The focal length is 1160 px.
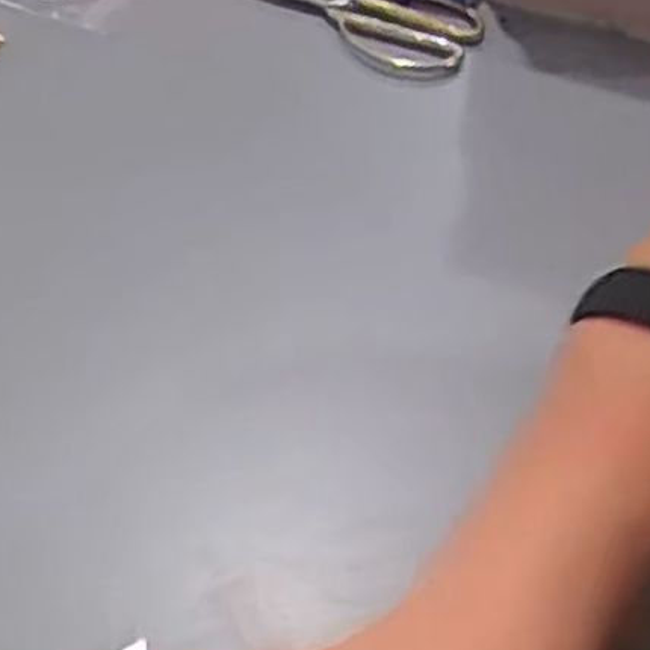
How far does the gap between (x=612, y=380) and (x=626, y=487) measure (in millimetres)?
39

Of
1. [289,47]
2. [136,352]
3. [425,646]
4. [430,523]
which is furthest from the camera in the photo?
[289,47]

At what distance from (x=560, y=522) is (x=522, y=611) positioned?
0.092ft

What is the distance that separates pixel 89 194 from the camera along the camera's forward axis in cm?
58.7

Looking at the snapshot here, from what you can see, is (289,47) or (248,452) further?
(289,47)

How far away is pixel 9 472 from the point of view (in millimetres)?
485

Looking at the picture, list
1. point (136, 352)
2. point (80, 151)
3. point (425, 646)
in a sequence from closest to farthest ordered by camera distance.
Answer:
point (425, 646)
point (136, 352)
point (80, 151)

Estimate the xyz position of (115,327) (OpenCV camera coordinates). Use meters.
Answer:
(-0.098, 0.001, 0.537)

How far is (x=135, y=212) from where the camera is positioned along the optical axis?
1.916ft

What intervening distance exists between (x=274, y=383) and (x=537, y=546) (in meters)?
0.187

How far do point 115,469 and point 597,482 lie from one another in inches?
8.52

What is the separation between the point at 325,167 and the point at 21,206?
162 mm

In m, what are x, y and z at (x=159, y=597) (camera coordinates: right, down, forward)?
(-0.066, 0.107, 0.472)

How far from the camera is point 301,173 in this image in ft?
2.015

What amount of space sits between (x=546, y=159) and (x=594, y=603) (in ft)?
1.061

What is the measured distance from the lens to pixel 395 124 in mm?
635

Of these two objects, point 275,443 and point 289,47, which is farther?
point 289,47

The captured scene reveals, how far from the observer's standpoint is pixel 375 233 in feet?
1.906

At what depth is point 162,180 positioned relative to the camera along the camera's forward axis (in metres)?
0.604

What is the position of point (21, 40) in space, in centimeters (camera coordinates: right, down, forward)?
(-17.9, -16.7, 65.6)

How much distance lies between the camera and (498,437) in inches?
20.05

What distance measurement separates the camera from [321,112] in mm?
642
